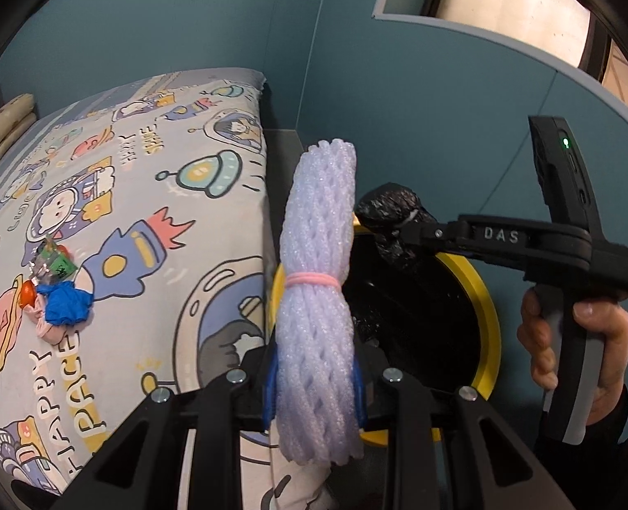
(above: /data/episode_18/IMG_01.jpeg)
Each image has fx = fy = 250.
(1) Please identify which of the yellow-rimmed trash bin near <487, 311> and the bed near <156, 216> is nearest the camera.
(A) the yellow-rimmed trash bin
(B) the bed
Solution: (A) the yellow-rimmed trash bin
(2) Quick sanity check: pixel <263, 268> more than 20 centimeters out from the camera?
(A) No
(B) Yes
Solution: (B) Yes
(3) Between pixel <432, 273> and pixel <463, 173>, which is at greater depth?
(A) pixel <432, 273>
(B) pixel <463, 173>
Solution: (B) pixel <463, 173>
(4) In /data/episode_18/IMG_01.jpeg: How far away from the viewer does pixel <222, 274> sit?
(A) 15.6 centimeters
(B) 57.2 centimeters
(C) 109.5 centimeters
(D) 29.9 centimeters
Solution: (D) 29.9 centimeters
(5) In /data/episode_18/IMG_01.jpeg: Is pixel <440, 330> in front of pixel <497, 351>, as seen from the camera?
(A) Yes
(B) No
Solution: (B) No
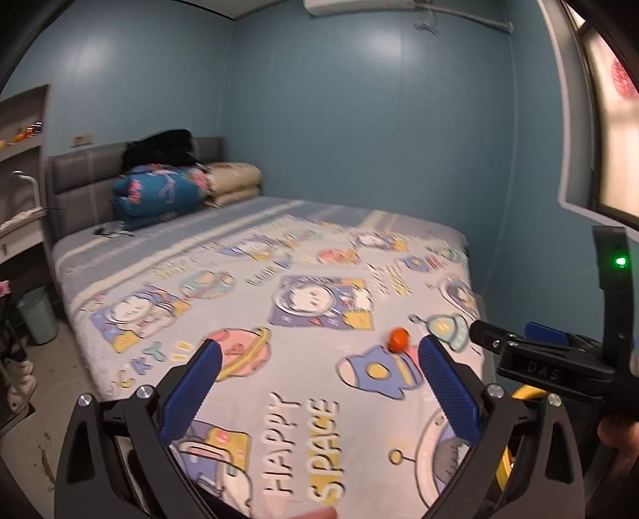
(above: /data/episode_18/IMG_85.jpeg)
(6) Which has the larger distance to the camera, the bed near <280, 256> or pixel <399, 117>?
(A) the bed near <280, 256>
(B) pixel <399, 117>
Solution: (B) pixel <399, 117>
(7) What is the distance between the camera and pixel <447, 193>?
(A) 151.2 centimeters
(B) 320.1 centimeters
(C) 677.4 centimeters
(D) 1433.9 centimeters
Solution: (A) 151.2 centimeters
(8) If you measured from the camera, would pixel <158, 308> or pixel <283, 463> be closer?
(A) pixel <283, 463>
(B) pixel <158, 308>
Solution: (A) pixel <283, 463>
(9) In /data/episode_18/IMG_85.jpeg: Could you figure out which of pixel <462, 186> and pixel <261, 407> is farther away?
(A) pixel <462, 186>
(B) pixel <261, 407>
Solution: (A) pixel <462, 186>
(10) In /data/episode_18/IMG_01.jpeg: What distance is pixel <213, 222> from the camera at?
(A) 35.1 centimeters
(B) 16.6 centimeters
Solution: (A) 35.1 centimeters
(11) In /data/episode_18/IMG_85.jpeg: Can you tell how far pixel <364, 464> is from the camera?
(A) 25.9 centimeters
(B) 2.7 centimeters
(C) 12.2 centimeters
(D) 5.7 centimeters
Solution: (A) 25.9 centimeters
